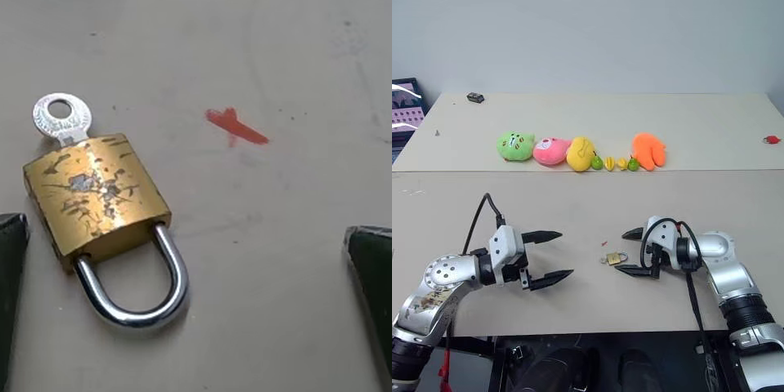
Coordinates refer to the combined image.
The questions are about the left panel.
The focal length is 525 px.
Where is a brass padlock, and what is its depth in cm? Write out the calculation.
Location: (98, 196)
Edges: (52, 241), (152, 182)
Apparent size = sqrt((152 - 52)^2 + (241 - 182)^2) = 116 px
True size: about 2.4 cm
Depth = focal length * true size / apparent size = 525 * 2.4 / 116 = 10.9 cm
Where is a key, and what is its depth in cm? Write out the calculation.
Location: (58, 116)
Edges: (33, 119), (91, 119)
Apparent size = 91 - 33 = 58 px
True size: about 1.3 cm
Depth = focal length * true size / apparent size = 525 * 1.3 / 58 = 11.8 cm
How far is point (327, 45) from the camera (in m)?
0.15
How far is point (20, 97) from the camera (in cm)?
13.1
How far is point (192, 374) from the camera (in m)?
0.10
